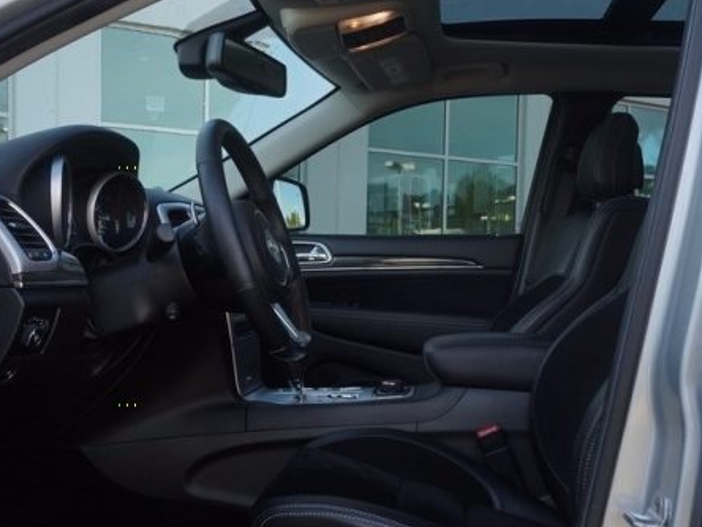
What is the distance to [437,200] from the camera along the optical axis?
4.66m

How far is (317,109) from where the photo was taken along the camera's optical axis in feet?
11.3

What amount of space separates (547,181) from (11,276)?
2.47m

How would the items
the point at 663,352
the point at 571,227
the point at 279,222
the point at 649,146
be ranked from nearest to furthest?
the point at 663,352 → the point at 279,222 → the point at 649,146 → the point at 571,227

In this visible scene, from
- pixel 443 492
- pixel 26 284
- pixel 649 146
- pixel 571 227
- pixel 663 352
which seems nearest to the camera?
pixel 663 352

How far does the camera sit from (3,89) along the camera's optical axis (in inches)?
148

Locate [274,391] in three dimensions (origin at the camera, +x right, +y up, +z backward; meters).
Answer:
(-0.21, -0.36, -2.61)

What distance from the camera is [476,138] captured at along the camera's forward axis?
13.7ft

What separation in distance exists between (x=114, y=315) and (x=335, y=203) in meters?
1.96

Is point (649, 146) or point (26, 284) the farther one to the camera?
point (649, 146)

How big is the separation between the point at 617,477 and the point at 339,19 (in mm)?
2114

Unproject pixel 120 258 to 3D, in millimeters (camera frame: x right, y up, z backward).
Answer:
(-509, 8, -2107)

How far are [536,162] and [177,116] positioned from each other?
2.67 meters

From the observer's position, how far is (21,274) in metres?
1.52

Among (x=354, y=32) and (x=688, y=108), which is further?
(x=354, y=32)

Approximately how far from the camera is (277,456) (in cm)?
243

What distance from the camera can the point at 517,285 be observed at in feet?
11.9

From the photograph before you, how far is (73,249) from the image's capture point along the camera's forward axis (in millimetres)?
1912

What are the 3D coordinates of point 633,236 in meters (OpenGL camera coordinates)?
(0.82, 0.08, -2.62)

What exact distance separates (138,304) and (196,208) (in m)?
0.46

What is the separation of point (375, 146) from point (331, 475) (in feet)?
7.66

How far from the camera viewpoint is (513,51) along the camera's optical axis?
10.9 ft
